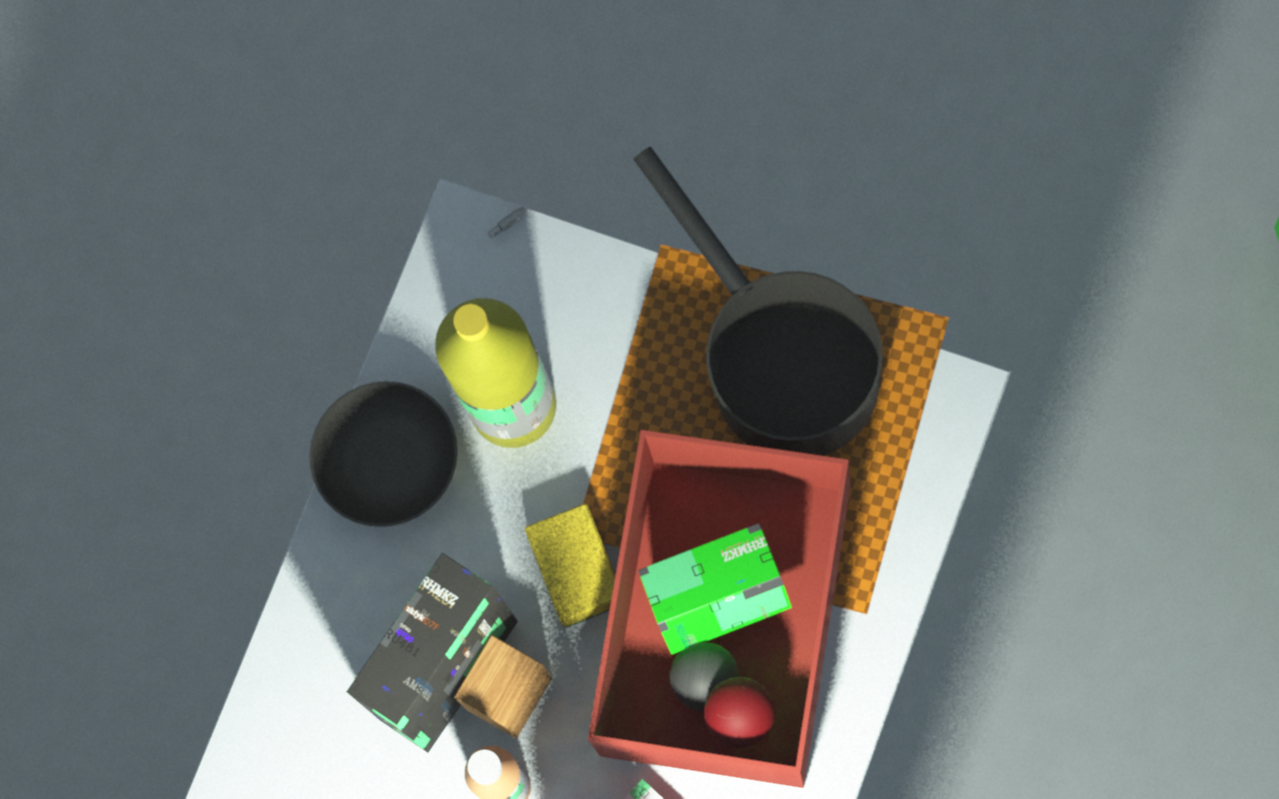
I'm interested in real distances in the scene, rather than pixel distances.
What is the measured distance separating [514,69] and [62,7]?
0.636 metres

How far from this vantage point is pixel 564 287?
2.963 m

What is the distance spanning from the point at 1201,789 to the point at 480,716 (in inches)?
46.37

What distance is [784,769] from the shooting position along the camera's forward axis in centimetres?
270.1

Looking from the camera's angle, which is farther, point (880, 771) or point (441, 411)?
point (880, 771)

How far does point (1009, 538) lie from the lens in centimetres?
373.0

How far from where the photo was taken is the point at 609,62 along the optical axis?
3.937 m

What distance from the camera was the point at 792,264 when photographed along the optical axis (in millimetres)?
3845

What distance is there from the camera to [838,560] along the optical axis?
2863 millimetres

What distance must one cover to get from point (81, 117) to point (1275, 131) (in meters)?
1.600

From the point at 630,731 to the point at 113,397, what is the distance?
1287 millimetres

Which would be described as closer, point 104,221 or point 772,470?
point 772,470

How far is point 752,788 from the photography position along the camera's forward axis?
282.0 cm

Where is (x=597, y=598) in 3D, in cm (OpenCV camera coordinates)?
(-4.1, 19.3, 283.9)

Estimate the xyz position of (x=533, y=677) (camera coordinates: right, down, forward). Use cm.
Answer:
(-10.1, 26.4, 277.7)

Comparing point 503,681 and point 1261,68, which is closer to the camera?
point 503,681

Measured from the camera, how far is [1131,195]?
150.79 inches
